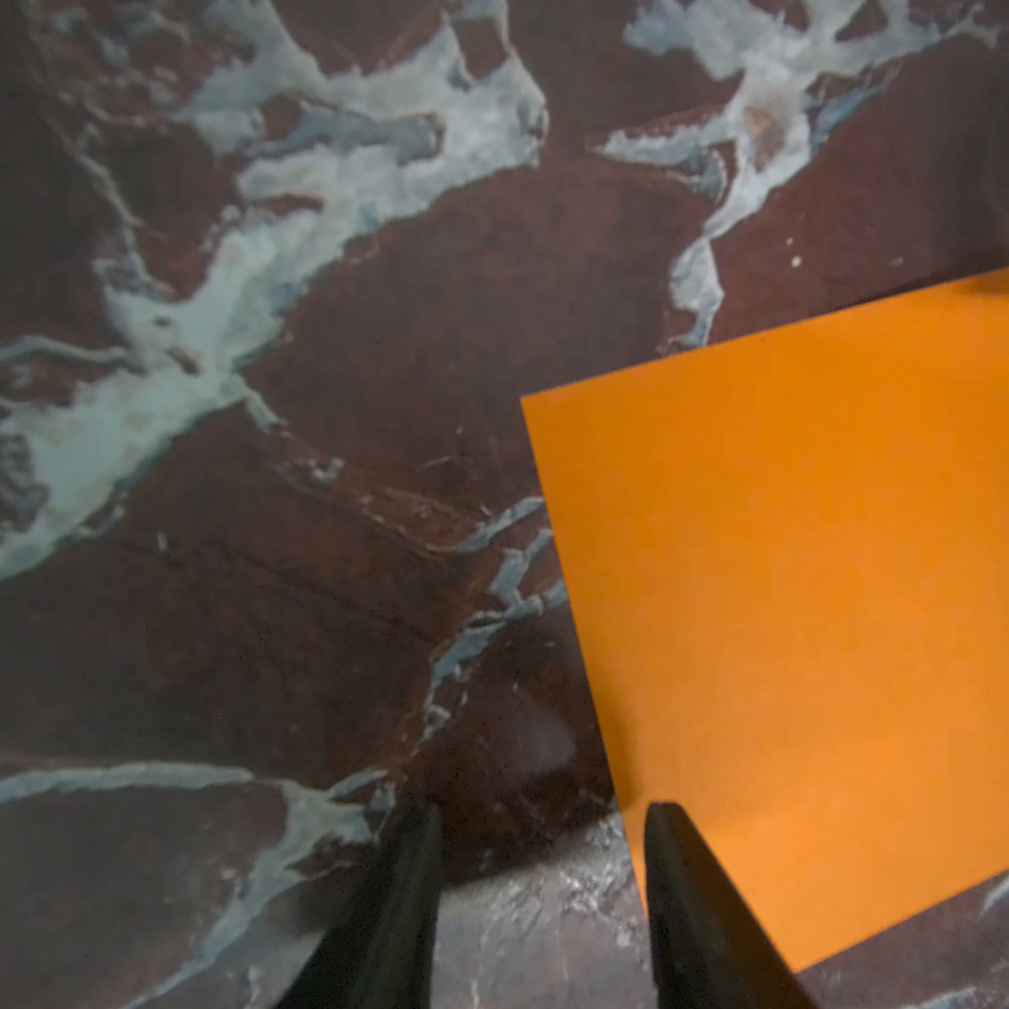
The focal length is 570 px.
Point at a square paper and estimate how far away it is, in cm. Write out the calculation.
Location: (828, 597)
Endpoints: (795, 324), (939, 902)
Apparent size = sqrt((939 - 795)**2 + (902 - 324)**2) = 596 px
Physical size ~ 12.0 cm
Depth = focal length * physical size / apparent size = 570 * 12.0 / 596 = 11.5 cm
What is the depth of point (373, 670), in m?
0.094
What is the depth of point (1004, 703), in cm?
12.1
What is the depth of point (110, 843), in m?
0.088
